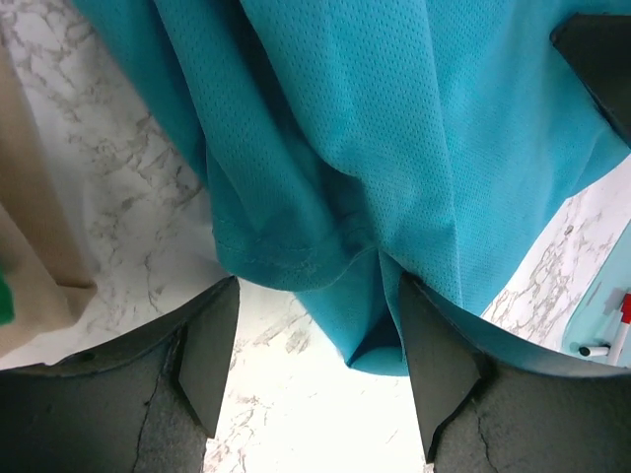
- the tan cloth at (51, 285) offset from gripper (L/R): left by 6.8 centimeters
